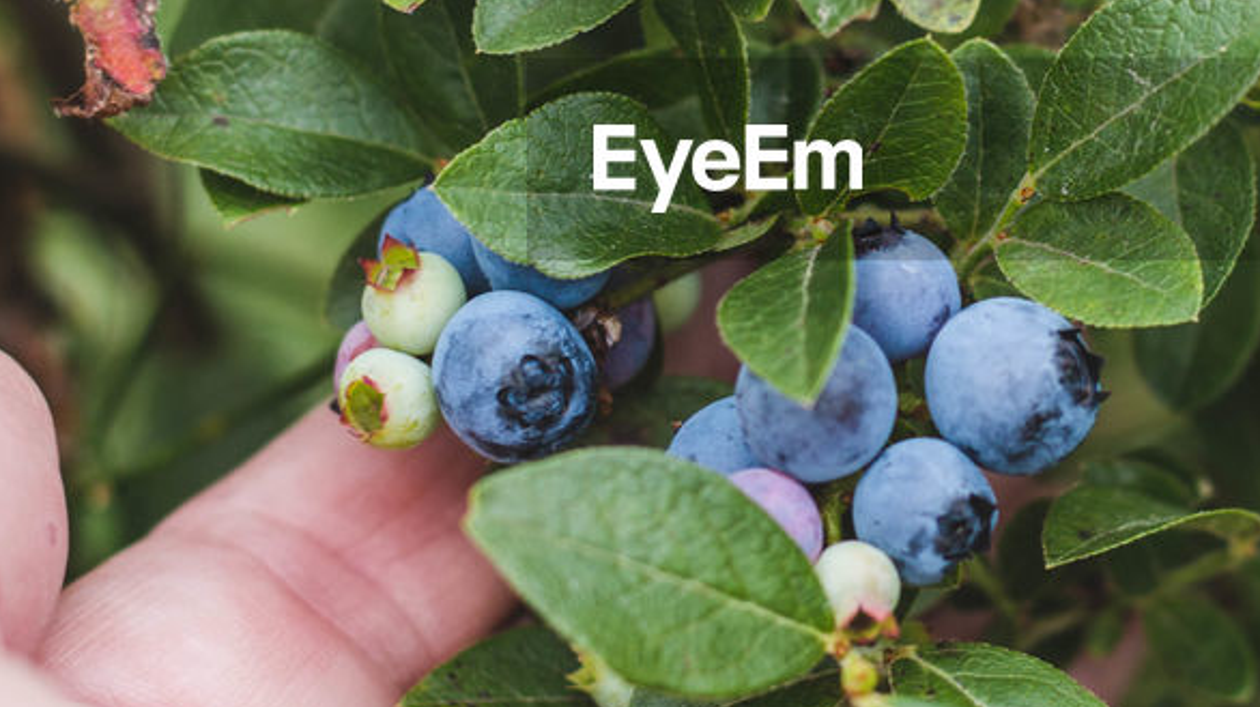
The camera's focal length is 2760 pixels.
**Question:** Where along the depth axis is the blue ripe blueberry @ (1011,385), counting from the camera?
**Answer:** approximately 16.2 centimetres

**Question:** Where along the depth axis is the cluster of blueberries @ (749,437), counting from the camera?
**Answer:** approximately 16.6 centimetres

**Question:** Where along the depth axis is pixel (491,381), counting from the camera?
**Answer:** approximately 16.9 centimetres

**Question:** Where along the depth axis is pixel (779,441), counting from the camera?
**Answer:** approximately 16.4 centimetres

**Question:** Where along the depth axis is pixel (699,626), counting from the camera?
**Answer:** approximately 15.4 centimetres

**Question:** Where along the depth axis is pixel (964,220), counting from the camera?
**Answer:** approximately 17.2 centimetres

